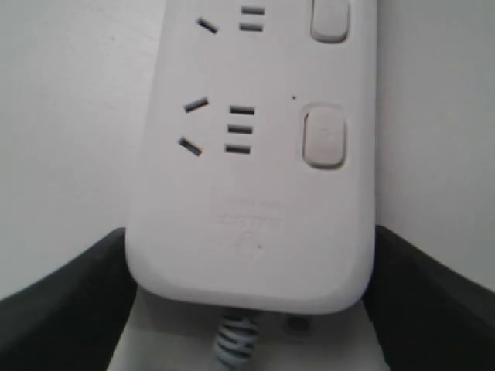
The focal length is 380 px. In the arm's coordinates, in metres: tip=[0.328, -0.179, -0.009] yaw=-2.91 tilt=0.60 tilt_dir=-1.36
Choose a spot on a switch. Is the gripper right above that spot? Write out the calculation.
Switch: at (330, 13)
Going straight down, the gripper lands at: (251, 269)
Offset right in the image ≈ 0.027 m
Offset up in the image ≈ 0.084 m
Image right, in the arm's axes = (cos(yaw), sin(yaw)) = (cos(-2.91), sin(-2.91)) = (-0.973, -0.230)
Image up, in the arm's axes = (-sin(yaw), cos(yaw)) = (0.230, -0.973)
Move = offset right * image right + offset up * image up = 0.027 * (-0.973, -0.230) + 0.084 * (0.230, -0.973) = (-0.007, -0.088) m
Target = tip + move = (0.328, -0.179) + (-0.007, -0.088) = (0.321, -0.267) m
Length of the move = sqrt((-0.007)^2 + (-0.088)^2) = 0.088 m
Lined up (within 0.02 m)? 0.088 >= 0.02, so no
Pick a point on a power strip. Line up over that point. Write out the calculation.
Power strip: at (253, 212)
Going straight down, the gripper lands at: (251, 269)
Offset right in the image ≈ 0.001 m
Offset up in the image ≈ 0.015 m
Image right, in the arm's axes = (cos(yaw), sin(yaw)) = (cos(-2.91), sin(-2.91)) = (-0.973, -0.230)
Image up, in the arm's axes = (-sin(yaw), cos(yaw)) = (0.230, -0.973)
Move = offset right * image right + offset up * image up = 0.001 * (-0.973, -0.230) + 0.015 * (0.230, -0.973) = (0.002, -0.015) m
Target = tip + move = (0.328, -0.179) + (0.002, -0.015) = (0.330, -0.194) m
Length of the move = sqrt(0.002^2 + (-0.015)^2) = 0.015 m
Lined up before the move (within 0.02 m)? 0.015 < 0.02, so yes
